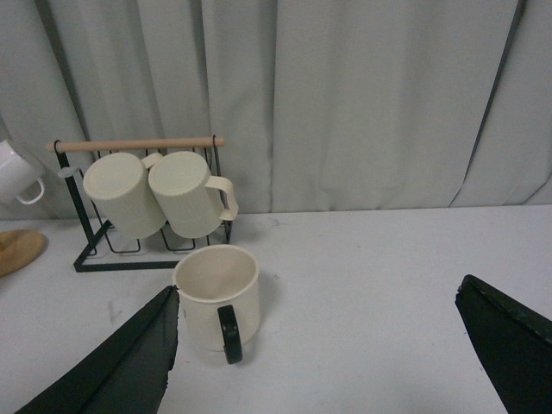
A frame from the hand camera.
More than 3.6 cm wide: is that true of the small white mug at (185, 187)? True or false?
True.
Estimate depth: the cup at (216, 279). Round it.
17 in.
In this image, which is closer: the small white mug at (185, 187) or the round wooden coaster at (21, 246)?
The small white mug.
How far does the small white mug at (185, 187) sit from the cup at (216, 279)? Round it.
5 in.
